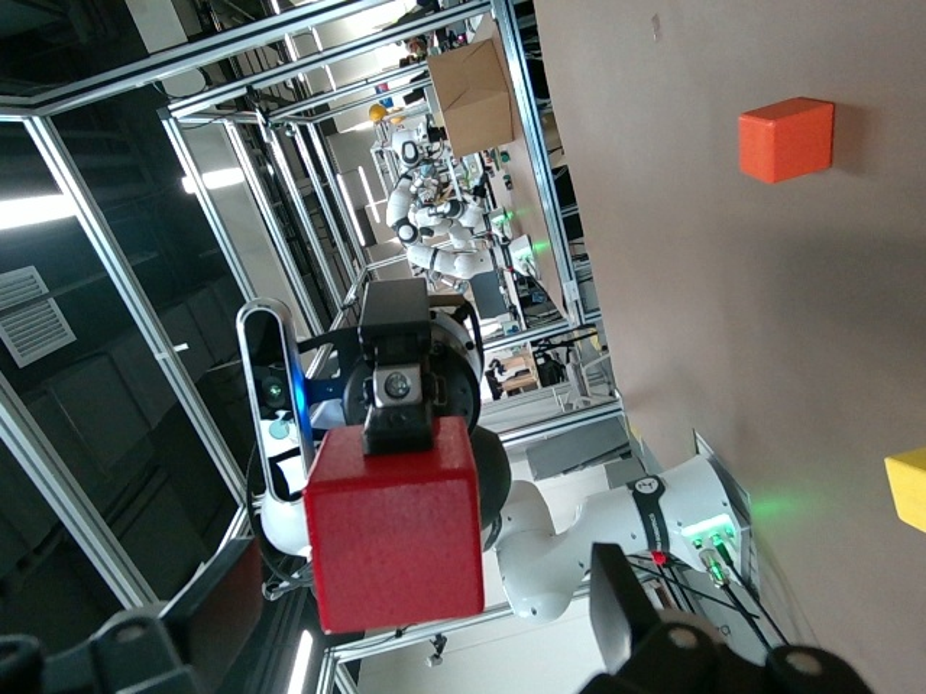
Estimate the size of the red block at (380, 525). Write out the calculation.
Physical size ≈ 5.6 cm
Endpoints: (310, 532), (478, 517)
Apparent size = √((478 - 310)² + (532 - 517)²) = 169 px
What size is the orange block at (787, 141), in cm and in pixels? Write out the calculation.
Physical size ≈ 6.5 cm
Endpoints: (787, 100), (787, 178)
Apparent size = 178 - 100 = 78 px
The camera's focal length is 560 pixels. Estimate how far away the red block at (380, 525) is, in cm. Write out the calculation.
Depth = focal length × physical size / apparent size = 560 × 5.6 / 169 = 18.6 cm
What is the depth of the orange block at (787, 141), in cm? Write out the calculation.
Depth = focal length × physical size / apparent size = 560 × 6.5 / 78 = 46.7 cm
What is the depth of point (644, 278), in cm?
105.3
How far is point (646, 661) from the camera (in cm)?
9.8
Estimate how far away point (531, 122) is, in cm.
198.7
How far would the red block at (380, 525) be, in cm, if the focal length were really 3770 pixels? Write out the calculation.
Depth = focal length × physical size / apparent size = 3770 × 5.6 / 169 = 124.9 cm
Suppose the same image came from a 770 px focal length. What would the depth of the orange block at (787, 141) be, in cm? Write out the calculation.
Depth = focal length × physical size / apparent size = 770 × 6.5 / 78 = 64.2 cm
